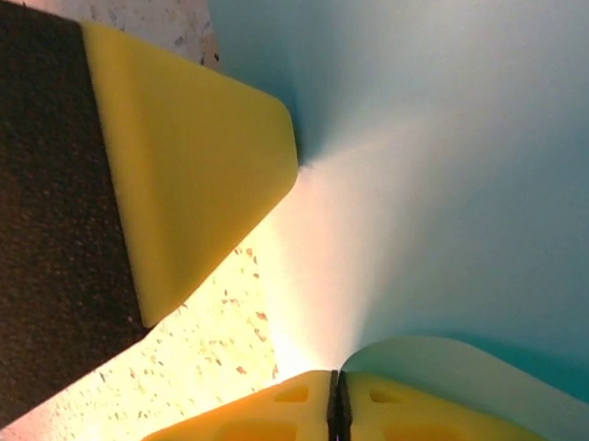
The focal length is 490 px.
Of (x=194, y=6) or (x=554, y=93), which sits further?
(x=194, y=6)

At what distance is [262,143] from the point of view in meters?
0.076

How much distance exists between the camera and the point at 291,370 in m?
0.110

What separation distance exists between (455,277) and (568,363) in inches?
0.76

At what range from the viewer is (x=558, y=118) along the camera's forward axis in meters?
0.058

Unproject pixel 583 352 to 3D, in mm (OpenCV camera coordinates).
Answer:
(39, 18, 63)

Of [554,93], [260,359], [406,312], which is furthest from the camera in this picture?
[260,359]

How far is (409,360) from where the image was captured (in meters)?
0.084

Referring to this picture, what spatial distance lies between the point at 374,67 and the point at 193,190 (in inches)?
1.36

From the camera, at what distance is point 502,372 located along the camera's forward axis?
0.071m

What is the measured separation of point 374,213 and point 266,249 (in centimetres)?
3.1

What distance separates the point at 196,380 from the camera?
141 mm

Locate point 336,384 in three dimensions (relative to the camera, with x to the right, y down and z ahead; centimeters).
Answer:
(0.7, 2.8, 8.2)

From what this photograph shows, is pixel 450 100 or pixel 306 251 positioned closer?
pixel 450 100

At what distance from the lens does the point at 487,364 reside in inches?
2.86

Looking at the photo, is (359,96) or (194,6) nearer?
(359,96)

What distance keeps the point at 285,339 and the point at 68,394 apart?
0.158 meters

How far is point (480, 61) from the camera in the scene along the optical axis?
0.209 feet

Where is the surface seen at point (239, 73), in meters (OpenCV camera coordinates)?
(-0.011, -0.029, 0.096)

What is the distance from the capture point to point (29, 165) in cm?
5.2

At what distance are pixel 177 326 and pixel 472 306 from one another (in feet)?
0.301

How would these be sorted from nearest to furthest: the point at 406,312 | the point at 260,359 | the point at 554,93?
the point at 554,93 → the point at 406,312 → the point at 260,359
